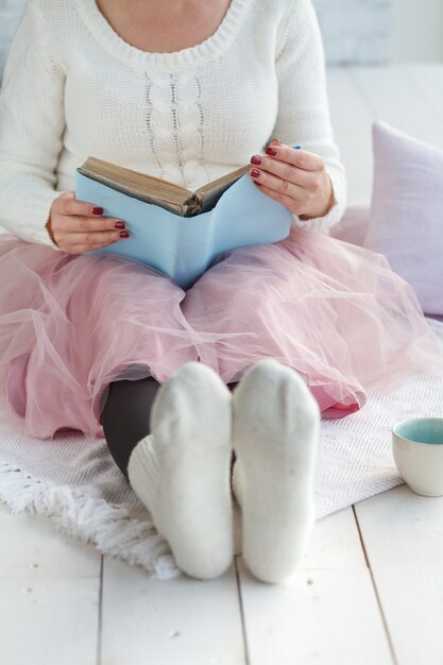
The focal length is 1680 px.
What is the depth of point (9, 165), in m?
2.30
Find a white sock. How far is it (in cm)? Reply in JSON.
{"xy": [273, 467], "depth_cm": 176.1}
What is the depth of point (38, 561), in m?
1.90
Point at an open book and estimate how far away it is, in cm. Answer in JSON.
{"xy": [180, 217], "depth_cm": 203.5}
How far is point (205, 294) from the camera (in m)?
2.16
